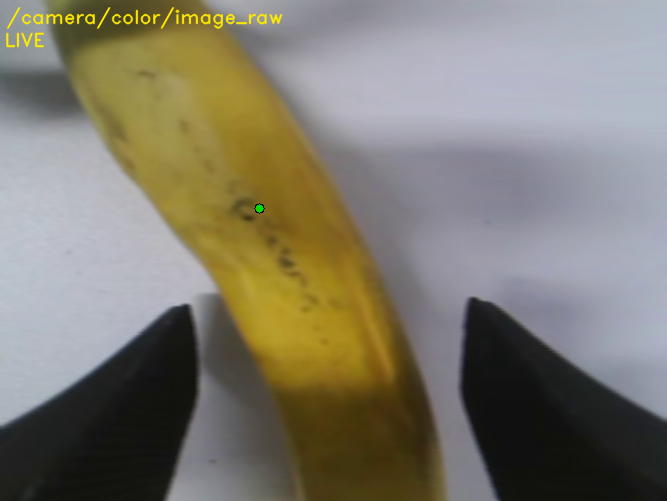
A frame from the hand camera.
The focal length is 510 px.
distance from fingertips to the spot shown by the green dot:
3.9 centimetres
